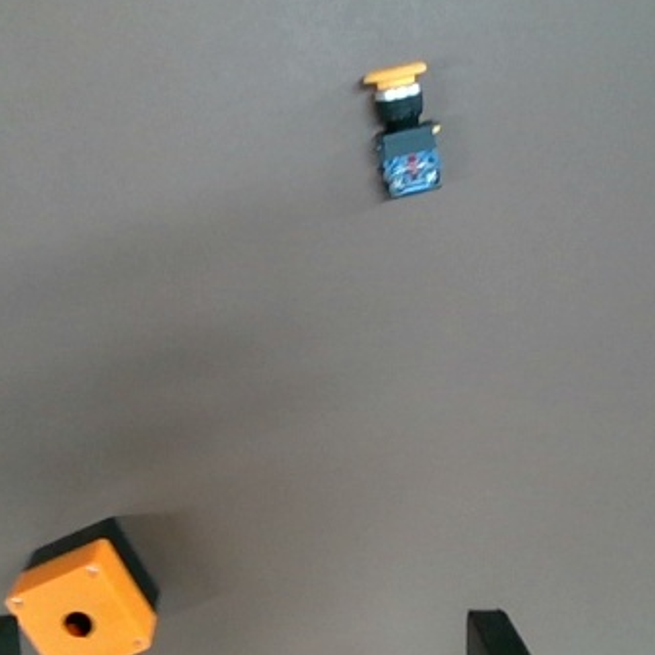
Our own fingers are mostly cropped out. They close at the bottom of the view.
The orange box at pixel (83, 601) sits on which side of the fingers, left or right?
Relative to my fingers, the orange box at pixel (83, 601) is on my left.
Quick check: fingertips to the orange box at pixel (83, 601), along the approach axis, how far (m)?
The forward offset of the orange box at pixel (83, 601) from the gripper's fingertips along the tool axis is 0.337 m.
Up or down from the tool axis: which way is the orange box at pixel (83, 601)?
In the gripper's own frame, pointing straight at the orange box at pixel (83, 601) requires the gripper to move down.
